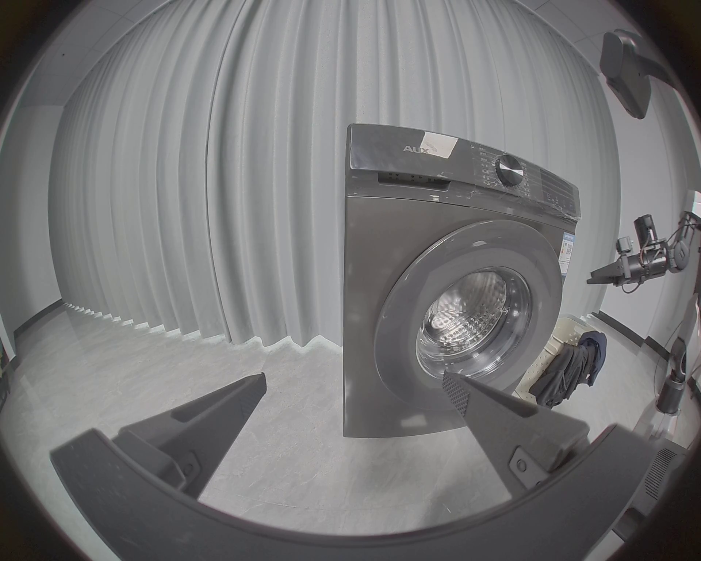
Out of pixel column 282, row 439 and pixel column 335, row 282, the one further from the camera is pixel column 335, row 282.
Between pixel column 335, row 282 and pixel column 477, row 231, the distance is 675 mm.
The distance between the lens and pixel column 428, row 154 is 260 mm.
The distance from the camera to pixel column 267, row 280 is 891 mm.
In this photo, of pixel column 334, row 145 and pixel column 233, row 299, the one closer to the camera is pixel column 334, row 145.
